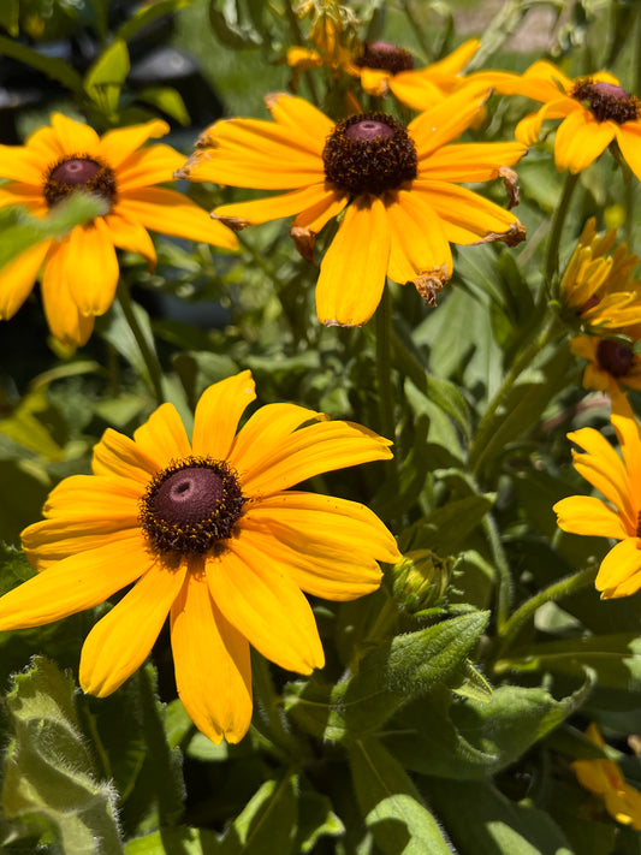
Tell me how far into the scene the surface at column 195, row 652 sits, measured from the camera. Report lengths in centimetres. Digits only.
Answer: 25.3
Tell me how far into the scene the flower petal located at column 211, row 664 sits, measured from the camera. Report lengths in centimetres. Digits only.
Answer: 25.2
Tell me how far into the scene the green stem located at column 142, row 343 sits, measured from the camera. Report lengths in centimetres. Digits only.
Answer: 34.5
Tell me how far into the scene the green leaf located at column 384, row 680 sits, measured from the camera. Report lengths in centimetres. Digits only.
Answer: 28.3
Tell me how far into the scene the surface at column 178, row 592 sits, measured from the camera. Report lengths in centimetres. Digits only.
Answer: 26.1
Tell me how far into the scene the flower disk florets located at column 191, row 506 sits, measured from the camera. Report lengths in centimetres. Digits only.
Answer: 26.5
